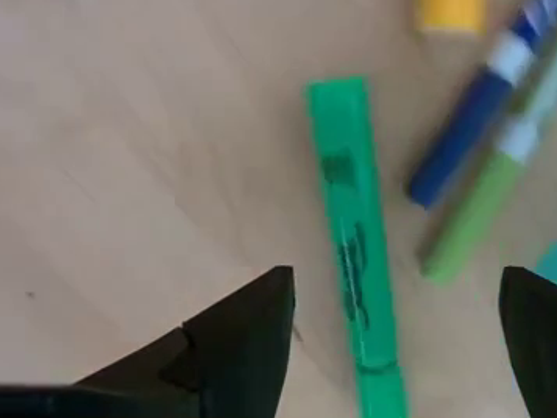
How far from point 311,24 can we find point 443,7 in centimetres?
4.0

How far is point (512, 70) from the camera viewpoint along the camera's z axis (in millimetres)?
143

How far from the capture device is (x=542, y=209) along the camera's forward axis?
16.1cm

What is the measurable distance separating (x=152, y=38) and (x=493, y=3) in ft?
0.342

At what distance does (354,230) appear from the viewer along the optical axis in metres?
0.151

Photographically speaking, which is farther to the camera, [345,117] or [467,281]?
[467,281]

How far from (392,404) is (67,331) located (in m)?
0.113

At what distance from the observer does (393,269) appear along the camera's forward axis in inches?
6.67

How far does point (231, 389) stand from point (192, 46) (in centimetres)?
11.6

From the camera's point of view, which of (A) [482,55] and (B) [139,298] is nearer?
(A) [482,55]

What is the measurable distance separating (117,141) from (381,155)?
0.271 feet

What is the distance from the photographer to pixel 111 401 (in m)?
0.043

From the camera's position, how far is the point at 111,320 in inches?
7.10

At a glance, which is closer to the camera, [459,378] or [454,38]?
[454,38]

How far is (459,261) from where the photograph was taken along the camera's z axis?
0.530 ft

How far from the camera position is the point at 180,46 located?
0.157m

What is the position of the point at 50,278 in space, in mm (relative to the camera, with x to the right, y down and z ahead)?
(-74, 23, 178)

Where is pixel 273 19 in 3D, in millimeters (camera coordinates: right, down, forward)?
(-1, -57, 153)

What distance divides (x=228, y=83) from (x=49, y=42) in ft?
0.175

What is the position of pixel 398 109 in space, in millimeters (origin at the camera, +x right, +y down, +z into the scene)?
(38, -31, 156)

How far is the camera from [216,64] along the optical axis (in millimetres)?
157
